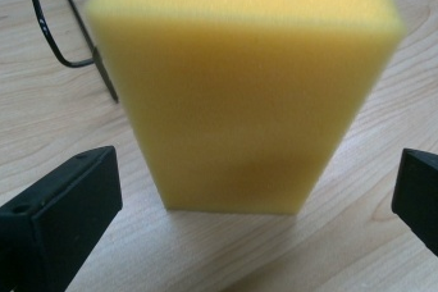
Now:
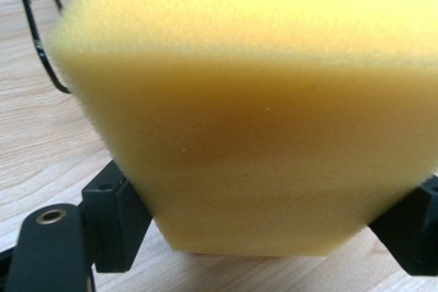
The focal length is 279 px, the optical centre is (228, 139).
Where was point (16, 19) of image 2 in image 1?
[25, 7]
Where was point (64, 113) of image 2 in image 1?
[70, 92]
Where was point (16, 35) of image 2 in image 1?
[24, 21]
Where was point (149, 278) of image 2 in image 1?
[149, 242]
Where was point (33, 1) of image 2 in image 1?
out of view
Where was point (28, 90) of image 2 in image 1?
[37, 71]
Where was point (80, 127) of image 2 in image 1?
[84, 104]
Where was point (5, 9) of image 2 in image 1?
out of view
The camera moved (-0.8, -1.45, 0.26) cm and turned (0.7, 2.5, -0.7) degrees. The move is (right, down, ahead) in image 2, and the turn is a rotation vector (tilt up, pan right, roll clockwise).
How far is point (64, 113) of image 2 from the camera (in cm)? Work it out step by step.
Match in image 1: (70, 92)
Lens distortion: small
Without the rotation = (70, 92) rotated by (-0.7, -2.5, 0.7) degrees = (54, 92)
Disparity in y = 92 − 113 = -21 px
Pixels from centre = 92 − 139 = -47 px
Depth = (focal length × move down − pixels from centre × move ahead) / disparity = (279 × (-1.45) − (-47) × 0.26) / (-21) = (-404.55 − (-12.22)) / (-21) = -392.33 / (-21) = 18.7 cm
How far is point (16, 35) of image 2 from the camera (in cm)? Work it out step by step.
Match in image 1: (24, 21)
Lens distortion: small
Without the rotation = (24, 21) rotated by (-0.7, -2.5, 0.7) degrees = (7, 18)
Disparity in y = 18 − 35 = -17 px
Pixels from centre = 18 − 139 = -121 px
Depth = (focal length × move down − pixels from centre × move ahead) / disparity = (279 × (-1.45) − (-121) × 0.26) / (-17) = (-404.55 − (-31.46)) / (-17) = -373.09 / (-17) = 21.9 cm
